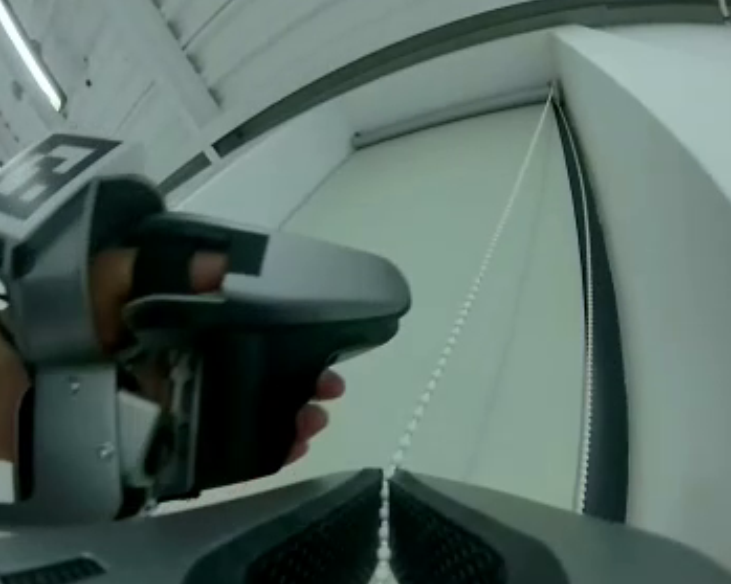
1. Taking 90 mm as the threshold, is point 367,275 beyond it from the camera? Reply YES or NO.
YES
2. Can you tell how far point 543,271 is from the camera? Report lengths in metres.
0.396 m
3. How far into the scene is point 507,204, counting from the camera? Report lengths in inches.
21.1 in
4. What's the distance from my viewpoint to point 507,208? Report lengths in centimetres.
52.2 cm
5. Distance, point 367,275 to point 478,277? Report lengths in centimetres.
34.4 cm
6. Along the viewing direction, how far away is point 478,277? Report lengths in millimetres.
437 mm
